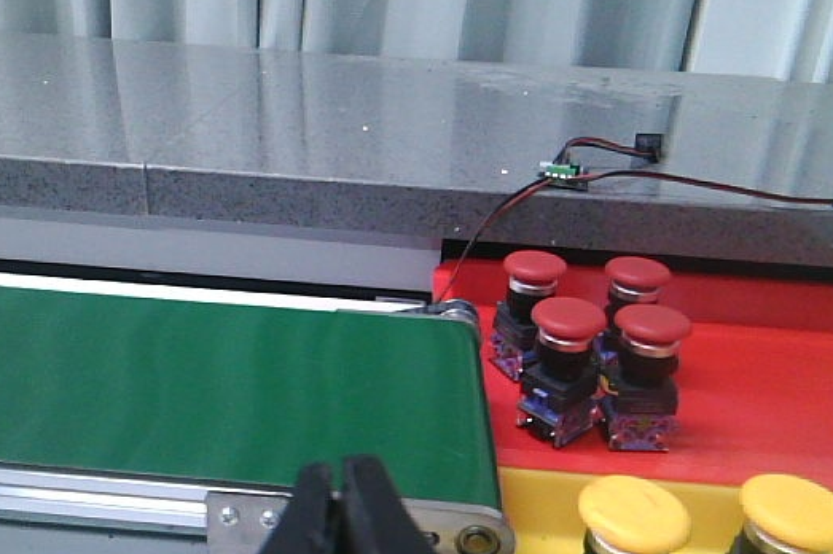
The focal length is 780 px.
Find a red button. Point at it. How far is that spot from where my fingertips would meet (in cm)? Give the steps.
Where the fingertips would meet: at (352, 523), depth ≈ 11.7 cm
Red button: at (572, 319), depth ≈ 40.8 cm
Ahead = object depth - fingertip depth = 40.8 - 11.7 = 29.1 cm
Right of the fingertips ≈ 12.2 cm
Down from the fingertips ≈ -2.6 cm
Total distance = √(ahead² + right² + down²) = √(29.1² + 12.2² + (-2.6)²) = 31.7 cm
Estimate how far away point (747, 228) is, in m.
0.54
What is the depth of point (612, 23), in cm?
111.8
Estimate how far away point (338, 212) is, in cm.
56.4
